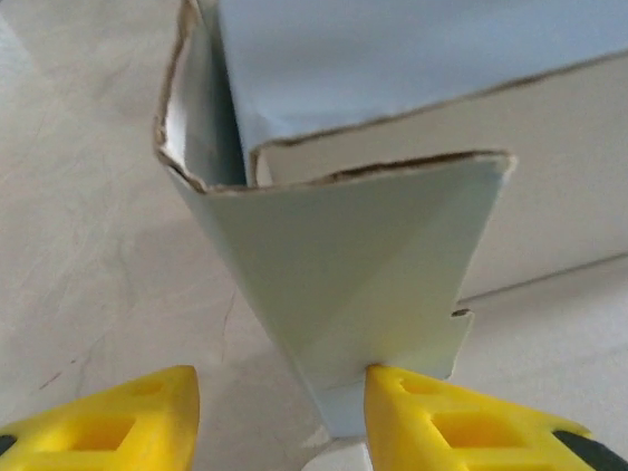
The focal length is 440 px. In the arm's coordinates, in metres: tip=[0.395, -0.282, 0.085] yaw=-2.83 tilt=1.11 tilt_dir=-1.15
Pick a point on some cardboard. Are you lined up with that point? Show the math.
Cardboard: pixel (348, 258)
Where the gripper would land if lowered vertically: (323, 445)
Gap right in the image ≈ 0.020 m
Gap up in the image ≈ 0.005 m
Image right, in the arm's axes = (cos(yaw), sin(yaw)) = (cos(-2.83), sin(-2.83)) = (-0.952, -0.307)
Image up, in the arm's axes = (-sin(yaw), cos(yaw)) = (0.307, -0.952)
Move = gap right × image right + gap up × image up = 0.020 × (-0.952, -0.307) + 0.005 × (0.307, -0.952) = (-0.018, -0.011) m
Target = tip + move = (0.395, -0.282) + (-0.018, -0.011) = (0.377, -0.293) m
Distance to move = √((-0.018)² + (-0.011)²) = 0.021 m
Lined up (within 0.02 m)? 0.021 ≥ 0.02, so no
